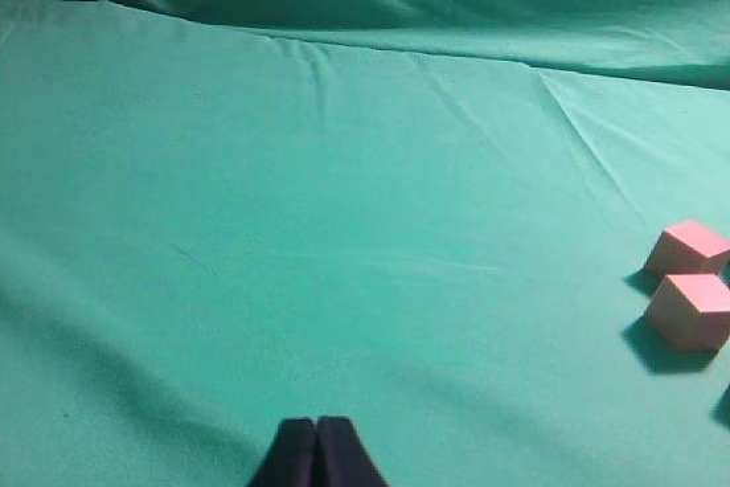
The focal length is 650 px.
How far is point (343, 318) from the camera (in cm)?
34.6
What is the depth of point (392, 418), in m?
0.296
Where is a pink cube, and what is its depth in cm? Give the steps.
Location: (690, 305)
Endpoints: (687, 275), (687, 350)
Span in pixels = 350 - 275 = 75 px
Physical span ≈ 3.9 cm
Distance = focal length · physical span / span in pixels = 650 · 3.9 / 75 = 33.8 cm
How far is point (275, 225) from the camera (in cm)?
41.1
